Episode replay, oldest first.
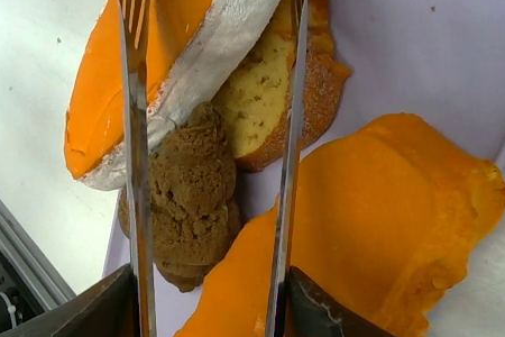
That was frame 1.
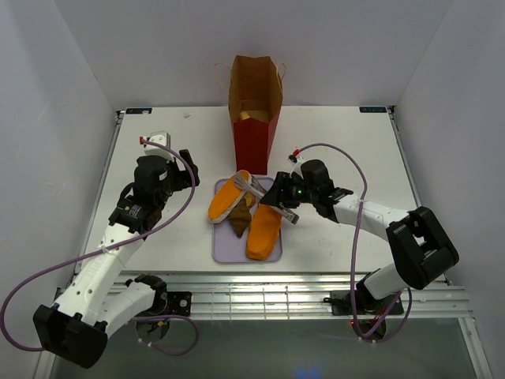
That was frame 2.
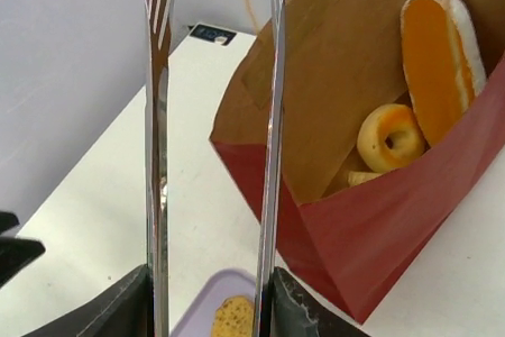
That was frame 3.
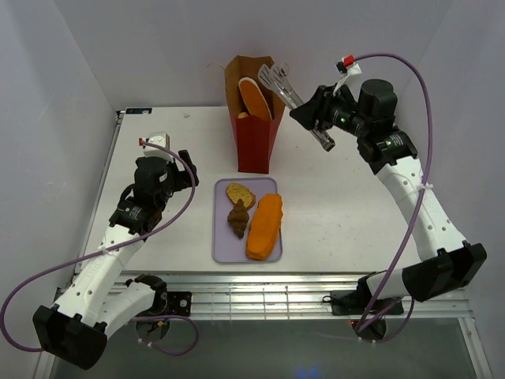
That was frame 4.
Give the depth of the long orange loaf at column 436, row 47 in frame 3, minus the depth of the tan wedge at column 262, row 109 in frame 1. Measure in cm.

24.6 centimeters

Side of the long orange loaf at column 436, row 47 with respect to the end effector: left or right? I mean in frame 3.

right

